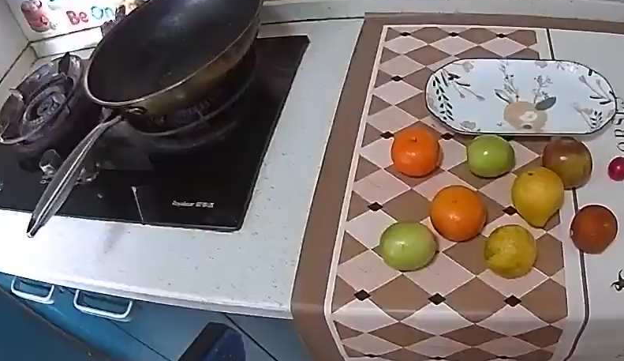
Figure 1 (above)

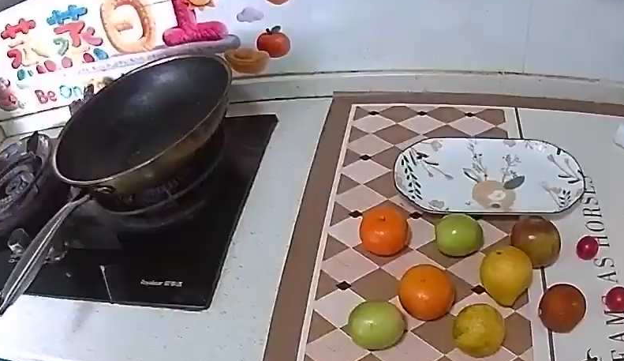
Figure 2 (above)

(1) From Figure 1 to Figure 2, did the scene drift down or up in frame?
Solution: down
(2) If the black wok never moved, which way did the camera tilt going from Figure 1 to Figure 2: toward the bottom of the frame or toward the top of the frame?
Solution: toward the top of the frame
